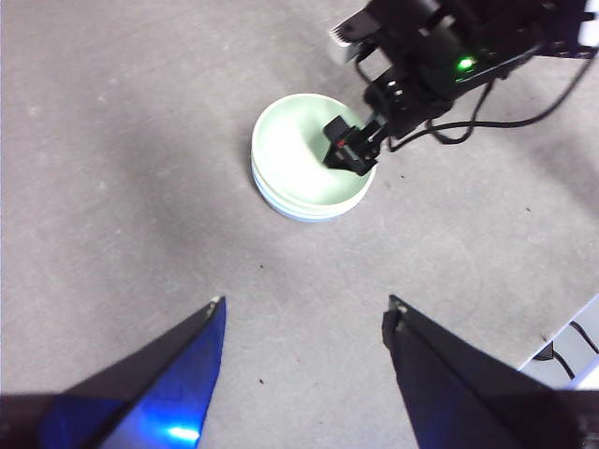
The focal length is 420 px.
Input: How much space is there between your fingertips and the stacked bowls near [304, 164], in metres? Tell me briefly.
Output: The distance from the fingertips to the stacked bowls near [304, 164] is 0.386 m.
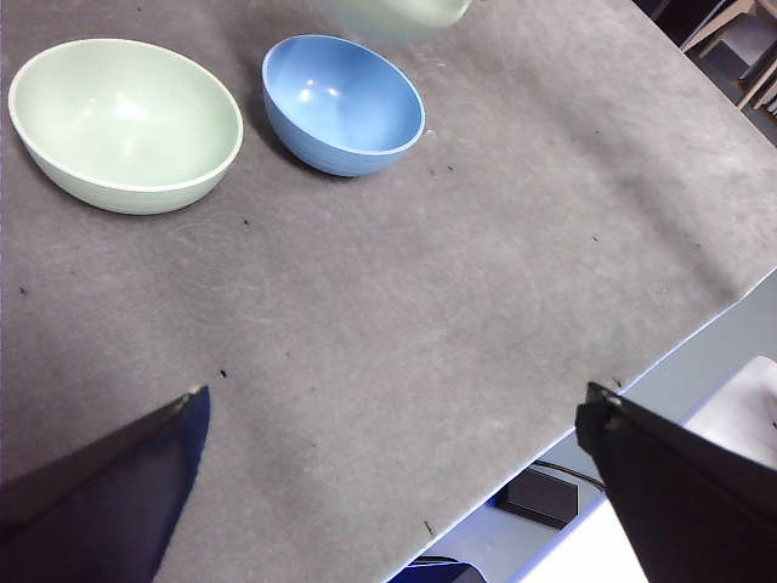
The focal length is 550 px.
Input: How much space is there between your fingertips and the blue bowl near [341, 103], in metres? Tell me briefly.
Output: The distance from the fingertips to the blue bowl near [341, 103] is 0.420 m.
